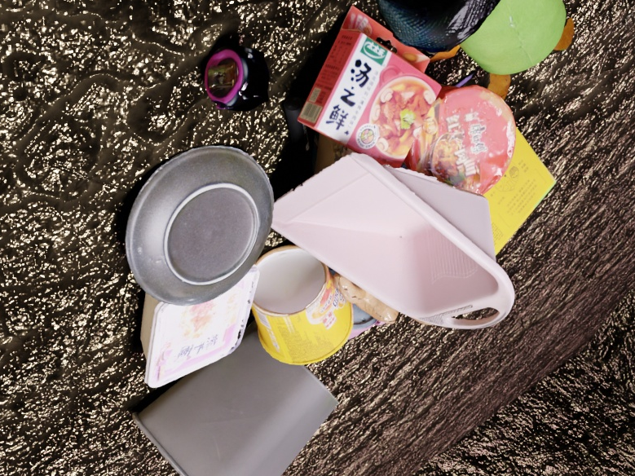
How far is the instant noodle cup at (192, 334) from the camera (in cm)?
90.1
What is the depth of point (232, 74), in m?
0.643
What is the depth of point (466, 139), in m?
0.846
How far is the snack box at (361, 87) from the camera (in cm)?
76.0
